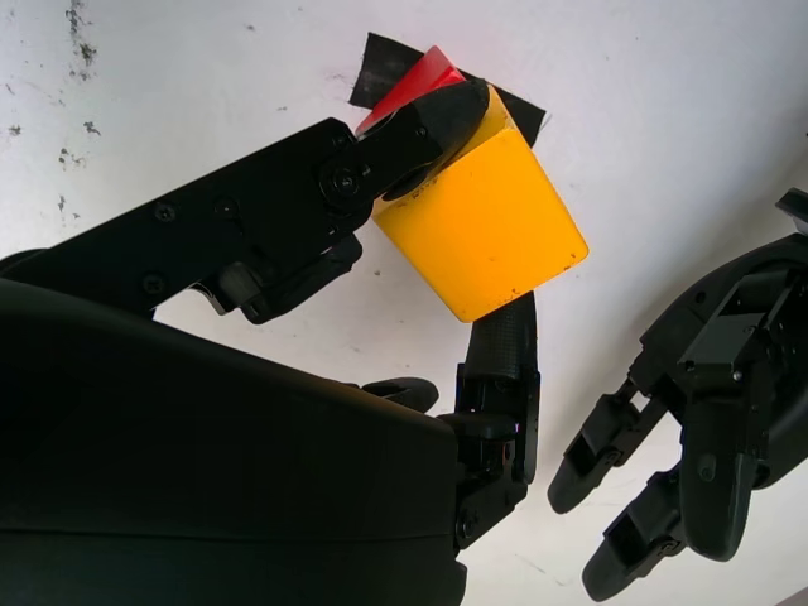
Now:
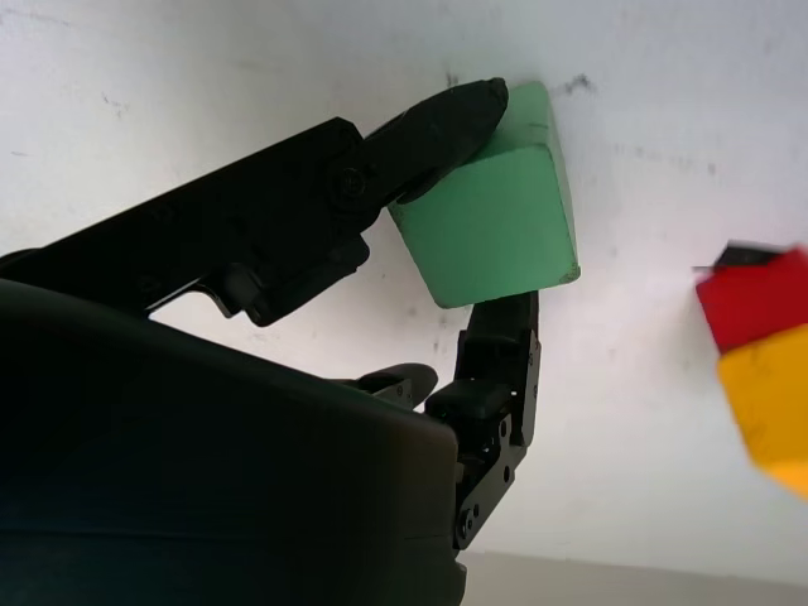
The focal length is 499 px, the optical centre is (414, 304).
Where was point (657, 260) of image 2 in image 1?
[304, 63]
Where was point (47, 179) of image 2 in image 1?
out of view
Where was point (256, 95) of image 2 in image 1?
out of view
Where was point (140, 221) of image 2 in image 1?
on the gripper
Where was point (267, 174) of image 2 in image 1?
on the gripper
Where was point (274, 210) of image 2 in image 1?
on the gripper
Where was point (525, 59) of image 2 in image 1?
out of view
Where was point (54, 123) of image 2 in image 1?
out of view
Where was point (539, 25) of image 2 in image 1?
out of view
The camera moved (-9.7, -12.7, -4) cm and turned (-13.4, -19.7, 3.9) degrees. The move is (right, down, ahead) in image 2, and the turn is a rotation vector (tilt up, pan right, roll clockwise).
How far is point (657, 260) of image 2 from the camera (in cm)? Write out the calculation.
Same point in image 1: (304, 63)
Lens distortion: small
With the camera's turn undone = (304, 63) rotated by (13.4, 19.7, -3.9) degrees = (452, -91)
Shift in y = -91 − 260 = -351 px
Pixels from centre = -91 − 304 = -395 px
Depth = (focal length × move down − pixels from centre × move ahead) ÷ shift = (499 × (-12.7) − (-395) × (-4)) ÷ (-351) = (-6337.3 − 1580) ÷ (-351) = -7917.3 ÷ (-351) = 22.6 cm
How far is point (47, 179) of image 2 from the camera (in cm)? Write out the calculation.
Same point in image 1: out of view, so can't triangulate
Estimated depth ≈ 22.3 cm
